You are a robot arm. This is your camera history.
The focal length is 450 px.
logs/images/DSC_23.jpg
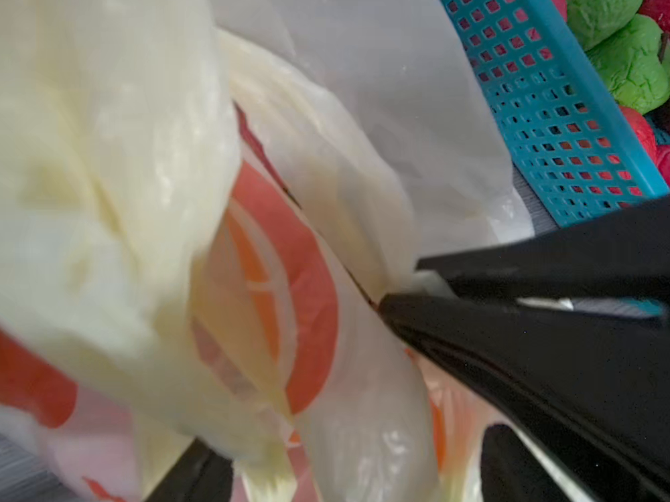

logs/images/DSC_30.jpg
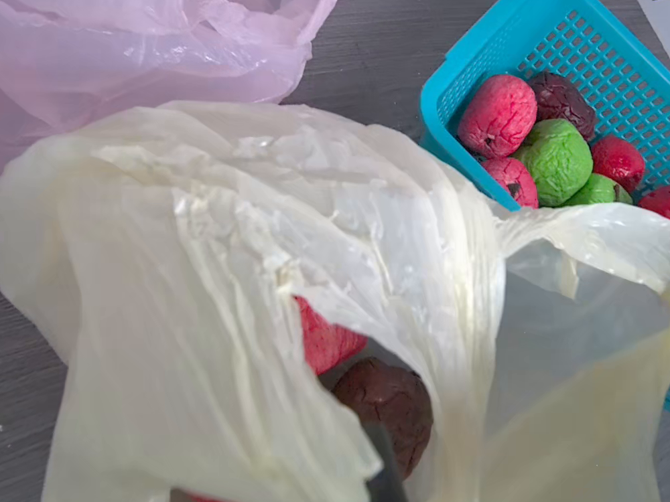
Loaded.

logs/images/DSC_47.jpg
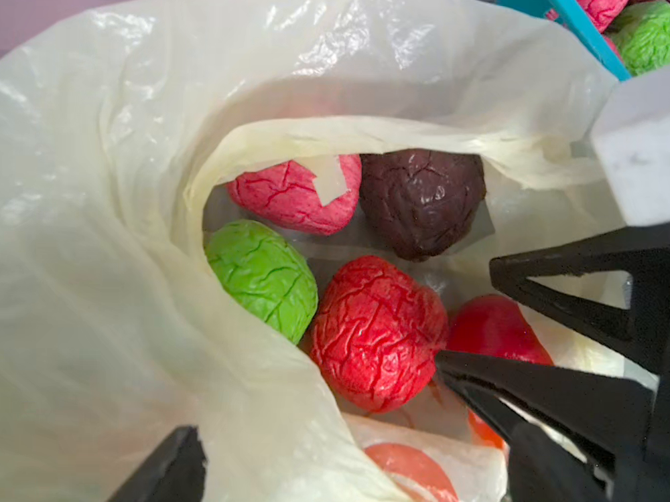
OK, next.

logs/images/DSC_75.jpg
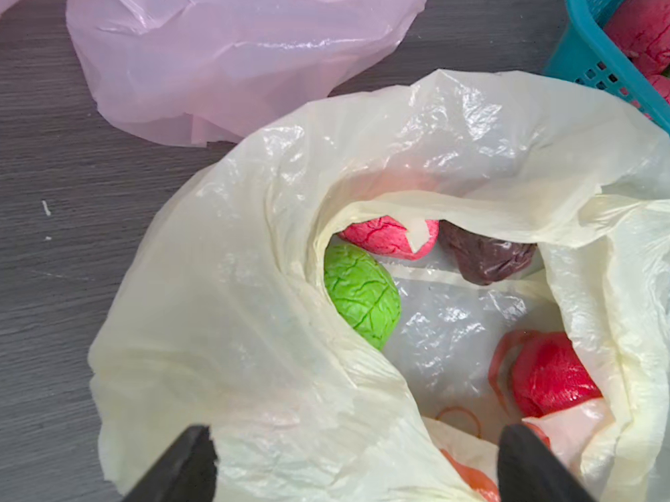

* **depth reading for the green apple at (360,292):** 23.6 centimeters
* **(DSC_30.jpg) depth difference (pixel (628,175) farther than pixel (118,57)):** 23.2 centimeters
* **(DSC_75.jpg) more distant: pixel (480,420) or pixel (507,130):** pixel (480,420)
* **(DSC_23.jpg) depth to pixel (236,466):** 10.1 centimeters
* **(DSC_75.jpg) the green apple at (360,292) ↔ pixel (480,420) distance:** 13.5 centimeters
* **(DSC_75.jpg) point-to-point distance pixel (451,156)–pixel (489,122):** 2.3 centimeters
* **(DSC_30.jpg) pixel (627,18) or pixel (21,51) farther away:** pixel (627,18)
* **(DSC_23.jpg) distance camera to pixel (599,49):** 29.0 centimeters
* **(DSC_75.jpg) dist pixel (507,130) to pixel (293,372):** 14.3 centimeters
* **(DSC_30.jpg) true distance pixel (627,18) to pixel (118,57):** 71.9 centimeters
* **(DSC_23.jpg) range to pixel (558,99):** 22.0 centimeters
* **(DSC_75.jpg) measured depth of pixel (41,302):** 27.1 centimeters
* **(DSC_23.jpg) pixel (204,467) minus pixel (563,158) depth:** -16.8 centimeters
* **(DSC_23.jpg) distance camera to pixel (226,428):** 9.0 centimeters
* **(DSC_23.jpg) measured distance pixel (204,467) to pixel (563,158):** 24.4 centimeters
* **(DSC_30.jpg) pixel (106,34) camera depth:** 19.4 centimeters
